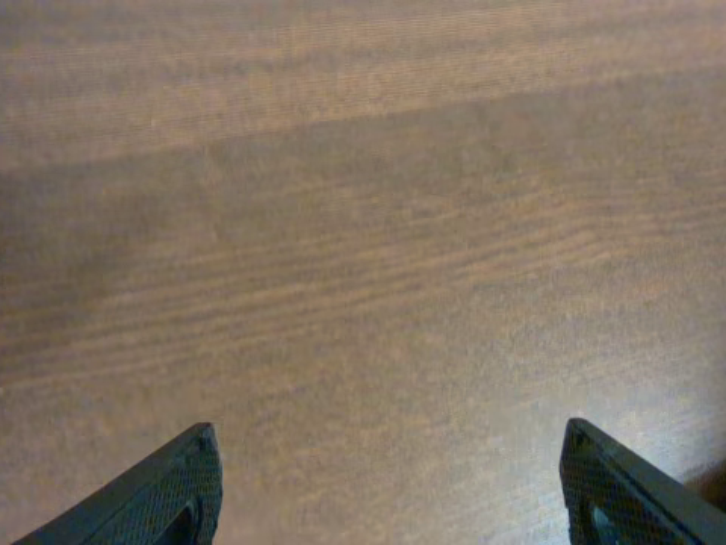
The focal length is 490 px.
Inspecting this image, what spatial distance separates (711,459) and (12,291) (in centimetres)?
34.4

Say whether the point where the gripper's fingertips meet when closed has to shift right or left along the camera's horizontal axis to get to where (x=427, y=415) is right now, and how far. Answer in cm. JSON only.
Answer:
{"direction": "right", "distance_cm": 2.5}

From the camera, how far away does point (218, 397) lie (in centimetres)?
22.3

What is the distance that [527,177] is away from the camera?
269 mm

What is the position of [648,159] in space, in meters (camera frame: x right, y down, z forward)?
(0.170, -0.067, 0.281)

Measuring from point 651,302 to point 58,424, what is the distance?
0.959ft

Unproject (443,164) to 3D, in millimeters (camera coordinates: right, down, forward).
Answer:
(44, -59, 265)

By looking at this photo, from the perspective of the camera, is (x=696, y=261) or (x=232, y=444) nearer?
(x=232, y=444)

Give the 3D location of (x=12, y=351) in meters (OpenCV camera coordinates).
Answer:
(-0.150, 0.034, 0.219)

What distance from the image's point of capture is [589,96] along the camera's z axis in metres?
0.288

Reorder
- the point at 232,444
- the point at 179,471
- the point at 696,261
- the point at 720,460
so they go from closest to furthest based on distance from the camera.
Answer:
the point at 179,471 < the point at 232,444 < the point at 720,460 < the point at 696,261

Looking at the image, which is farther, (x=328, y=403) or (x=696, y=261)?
(x=696, y=261)

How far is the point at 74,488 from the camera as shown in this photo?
0.682 ft

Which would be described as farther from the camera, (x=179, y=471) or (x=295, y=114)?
(x=295, y=114)

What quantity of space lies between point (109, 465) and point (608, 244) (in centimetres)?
26.6

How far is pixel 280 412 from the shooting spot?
224 millimetres

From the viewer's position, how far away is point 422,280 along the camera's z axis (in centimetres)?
24.7

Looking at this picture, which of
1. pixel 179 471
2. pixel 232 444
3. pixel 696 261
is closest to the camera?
pixel 179 471

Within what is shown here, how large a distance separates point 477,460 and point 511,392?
0.037 metres

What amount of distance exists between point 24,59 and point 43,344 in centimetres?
14.5

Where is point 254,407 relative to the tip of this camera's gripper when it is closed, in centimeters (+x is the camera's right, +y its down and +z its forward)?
(-5.3, 2.7, 12.8)

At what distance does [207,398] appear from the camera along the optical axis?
222 millimetres

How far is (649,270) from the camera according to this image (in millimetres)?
262

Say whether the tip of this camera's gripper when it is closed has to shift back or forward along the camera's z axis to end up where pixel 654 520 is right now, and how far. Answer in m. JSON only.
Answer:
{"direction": "back", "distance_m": 0.034}

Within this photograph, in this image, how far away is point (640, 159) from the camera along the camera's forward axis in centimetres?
28.0

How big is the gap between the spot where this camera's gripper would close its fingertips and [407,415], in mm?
139

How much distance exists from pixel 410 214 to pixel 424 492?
135 mm
